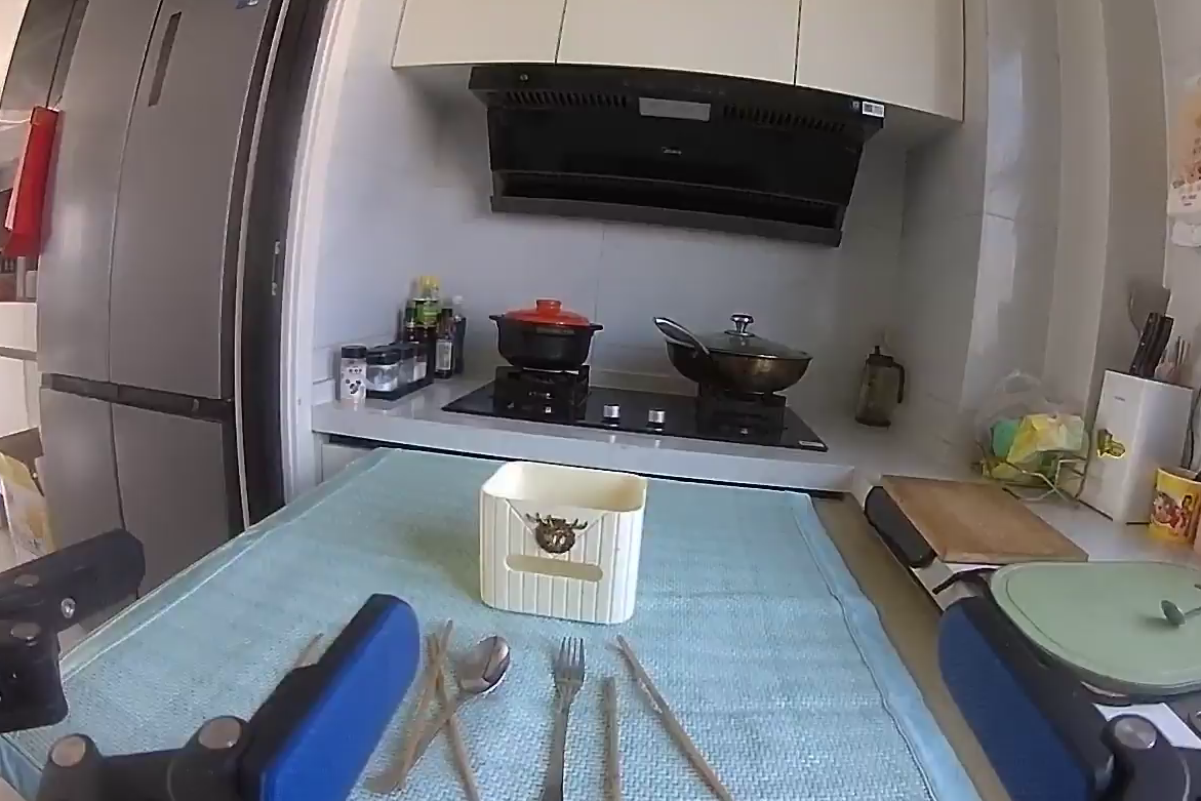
Question: Should a rope on the green board at (x=1093, y=615) be pulled leftwards to centre it in the frame?
A) yes B) no
Answer: A

Question: A puck slides from the green board at (x=1093, y=615) horizontally toward the left border of the image. Will it go over the image's central vertical line?
A) no B) yes
Answer: B

Question: If the robot was trying to centre the fridge at (x=193, y=92), did its aim overshoot to the left?
A) no B) yes
Answer: A

Question: A card covers exactly one half of the image, left or right. Which half must it be if the part of the fridge at (x=193, y=92) is showing?
A) right B) left
Answer: A

